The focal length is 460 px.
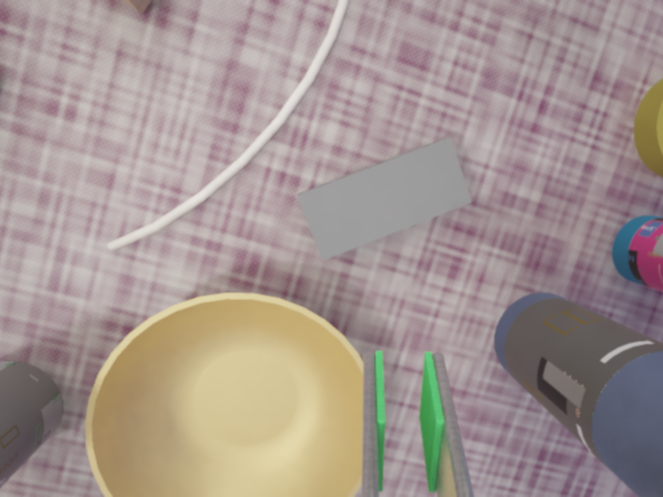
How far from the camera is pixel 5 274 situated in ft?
0.861

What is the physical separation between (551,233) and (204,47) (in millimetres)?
227

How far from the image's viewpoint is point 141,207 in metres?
0.261

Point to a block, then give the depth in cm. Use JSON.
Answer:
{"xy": [384, 198], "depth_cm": 24.1}

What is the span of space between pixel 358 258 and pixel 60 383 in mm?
183

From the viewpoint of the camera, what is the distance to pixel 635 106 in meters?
0.269

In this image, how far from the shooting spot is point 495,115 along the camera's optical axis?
265 mm

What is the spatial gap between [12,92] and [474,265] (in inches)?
10.54

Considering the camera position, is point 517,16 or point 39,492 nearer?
point 517,16

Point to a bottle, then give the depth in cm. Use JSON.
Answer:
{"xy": [644, 404], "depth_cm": 16.5}

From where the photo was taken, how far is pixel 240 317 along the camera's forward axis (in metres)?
0.259

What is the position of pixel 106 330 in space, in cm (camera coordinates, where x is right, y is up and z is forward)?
(-12.6, -4.6, 27.0)

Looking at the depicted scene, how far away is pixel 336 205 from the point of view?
0.240 metres

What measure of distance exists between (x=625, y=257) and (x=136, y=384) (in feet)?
0.953

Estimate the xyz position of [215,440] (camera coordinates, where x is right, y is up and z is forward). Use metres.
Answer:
(-0.068, -0.114, 0.280)

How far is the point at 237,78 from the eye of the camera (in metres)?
0.254

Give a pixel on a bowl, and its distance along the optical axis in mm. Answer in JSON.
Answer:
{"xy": [229, 404], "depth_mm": 277}

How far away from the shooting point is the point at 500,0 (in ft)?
0.838
